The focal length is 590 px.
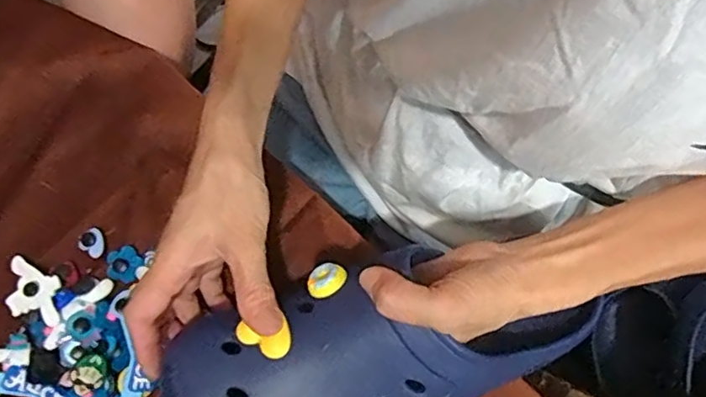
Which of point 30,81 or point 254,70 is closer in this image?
point 254,70

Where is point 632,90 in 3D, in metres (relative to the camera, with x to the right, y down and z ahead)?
(0.111, -0.042, 0.241)

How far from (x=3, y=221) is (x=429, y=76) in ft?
1.056

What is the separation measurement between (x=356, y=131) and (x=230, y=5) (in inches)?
6.54

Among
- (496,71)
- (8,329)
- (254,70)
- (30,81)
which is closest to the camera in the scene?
(496,71)

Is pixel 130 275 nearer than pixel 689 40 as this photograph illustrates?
No

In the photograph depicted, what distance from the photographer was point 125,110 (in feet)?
1.491

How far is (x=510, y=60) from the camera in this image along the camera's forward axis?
28.0 cm

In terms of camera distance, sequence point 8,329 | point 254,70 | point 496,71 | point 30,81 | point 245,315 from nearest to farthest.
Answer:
point 496,71
point 245,315
point 254,70
point 8,329
point 30,81

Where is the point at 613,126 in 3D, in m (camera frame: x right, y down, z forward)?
(0.112, -0.031, 0.262)

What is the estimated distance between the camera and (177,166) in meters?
0.441

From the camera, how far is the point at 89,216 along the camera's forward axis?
1.424 ft

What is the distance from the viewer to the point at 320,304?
33.9 cm

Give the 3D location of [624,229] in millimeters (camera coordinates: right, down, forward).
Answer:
(154, 18, 339)

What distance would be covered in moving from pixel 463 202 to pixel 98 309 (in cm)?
27.5

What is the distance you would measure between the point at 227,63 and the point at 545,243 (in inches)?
8.39

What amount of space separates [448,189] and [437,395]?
0.167 m

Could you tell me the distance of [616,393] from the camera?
0.567 metres

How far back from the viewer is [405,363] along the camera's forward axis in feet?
1.083

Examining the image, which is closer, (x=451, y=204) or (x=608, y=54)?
(x=608, y=54)

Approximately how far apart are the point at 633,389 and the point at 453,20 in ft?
1.409

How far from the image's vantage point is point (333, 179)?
0.560 metres

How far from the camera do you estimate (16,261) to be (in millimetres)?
419
